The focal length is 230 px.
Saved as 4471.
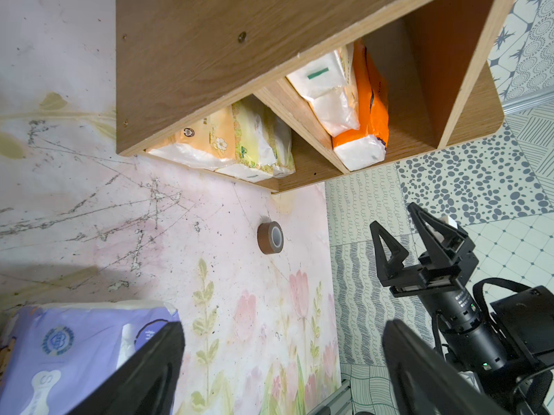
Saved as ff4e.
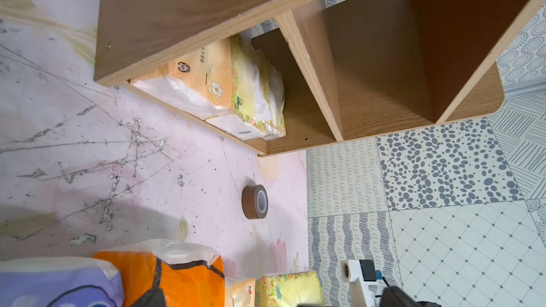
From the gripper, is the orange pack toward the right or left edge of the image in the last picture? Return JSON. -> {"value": "left"}
